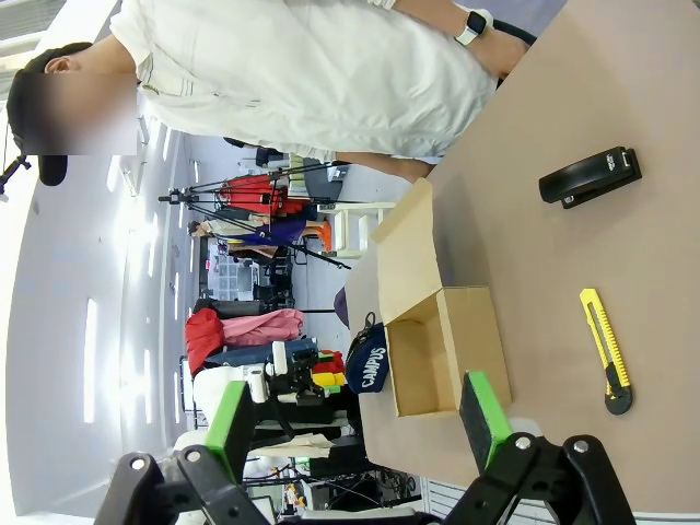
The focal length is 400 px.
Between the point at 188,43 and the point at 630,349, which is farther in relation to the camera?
the point at 188,43

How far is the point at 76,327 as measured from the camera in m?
2.765

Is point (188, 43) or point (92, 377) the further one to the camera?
point (92, 377)

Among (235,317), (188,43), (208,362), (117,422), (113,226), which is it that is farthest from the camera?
(113,226)

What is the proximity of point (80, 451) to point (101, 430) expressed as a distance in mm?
576

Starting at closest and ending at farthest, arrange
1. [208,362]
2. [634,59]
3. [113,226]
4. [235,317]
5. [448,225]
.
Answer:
[634,59] < [448,225] < [208,362] < [235,317] < [113,226]

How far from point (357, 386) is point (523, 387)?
0.569m

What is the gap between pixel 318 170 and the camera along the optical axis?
399.1 cm

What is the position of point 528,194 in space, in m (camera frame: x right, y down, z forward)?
(0.240, -0.102, 0.490)

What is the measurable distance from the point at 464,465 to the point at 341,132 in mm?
634

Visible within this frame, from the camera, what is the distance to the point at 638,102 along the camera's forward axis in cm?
30.4

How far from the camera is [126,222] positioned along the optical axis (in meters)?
4.326

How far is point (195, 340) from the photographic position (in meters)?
2.130

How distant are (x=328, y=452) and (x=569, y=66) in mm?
2162

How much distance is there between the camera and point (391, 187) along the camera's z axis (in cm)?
300.5

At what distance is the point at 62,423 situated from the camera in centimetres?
222.4

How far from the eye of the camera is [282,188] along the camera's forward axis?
13.285ft

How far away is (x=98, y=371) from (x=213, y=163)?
3254 millimetres

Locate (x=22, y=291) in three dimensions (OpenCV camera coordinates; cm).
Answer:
(-209.3, 13.8, 189.7)

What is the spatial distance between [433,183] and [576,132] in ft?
1.193

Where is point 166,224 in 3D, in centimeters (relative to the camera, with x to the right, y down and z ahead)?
(-272.1, -66.7, 540.4)

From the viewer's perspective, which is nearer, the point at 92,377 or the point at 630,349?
the point at 630,349

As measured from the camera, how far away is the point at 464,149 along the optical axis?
633 millimetres
